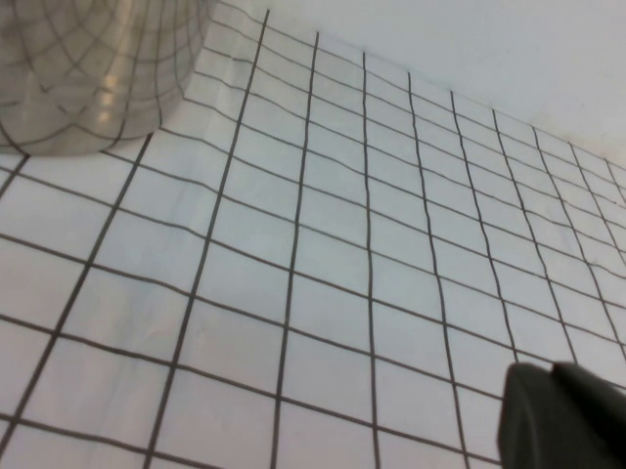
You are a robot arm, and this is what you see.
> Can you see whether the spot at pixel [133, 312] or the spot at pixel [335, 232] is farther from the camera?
spot at pixel [335, 232]
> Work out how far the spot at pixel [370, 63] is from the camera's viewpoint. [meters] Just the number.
0.538
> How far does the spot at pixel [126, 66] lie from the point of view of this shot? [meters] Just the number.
0.288
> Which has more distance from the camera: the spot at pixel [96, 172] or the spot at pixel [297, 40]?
spot at pixel [297, 40]
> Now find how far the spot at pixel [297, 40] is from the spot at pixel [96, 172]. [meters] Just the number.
0.261
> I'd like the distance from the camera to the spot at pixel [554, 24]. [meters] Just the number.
0.520
